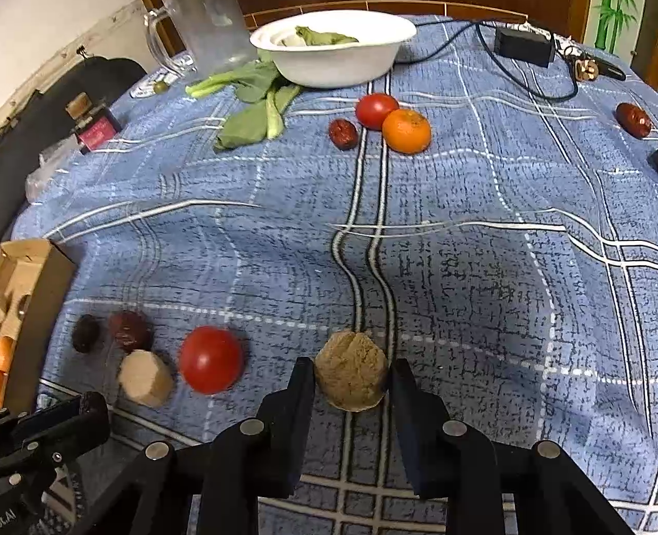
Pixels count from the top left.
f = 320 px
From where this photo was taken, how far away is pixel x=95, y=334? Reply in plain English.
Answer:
As far as I can tell, pixel x=95, y=334 is 17.0cm from the camera.
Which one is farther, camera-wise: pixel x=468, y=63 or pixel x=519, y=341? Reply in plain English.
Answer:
Between pixel x=468, y=63 and pixel x=519, y=341, the one lying at greater depth is pixel x=468, y=63.
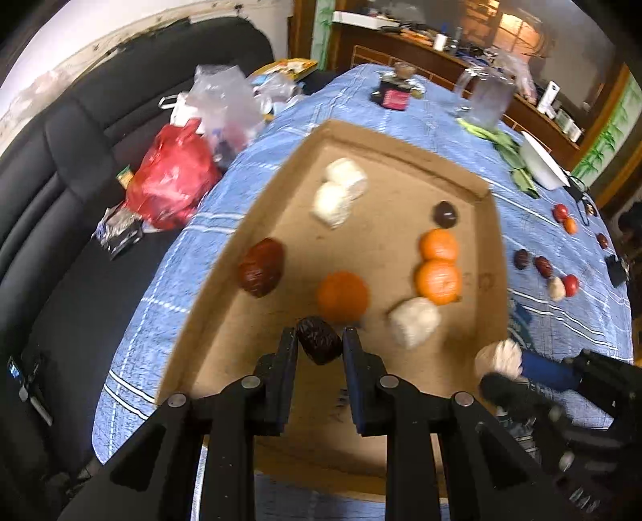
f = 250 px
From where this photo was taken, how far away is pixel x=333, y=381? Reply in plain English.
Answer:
As far as I can tell, pixel x=333, y=381 is 14.8cm from the camera.
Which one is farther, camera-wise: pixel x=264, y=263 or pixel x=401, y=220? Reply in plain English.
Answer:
Between pixel x=264, y=263 and pixel x=401, y=220, the one lying at greater depth is pixel x=401, y=220.
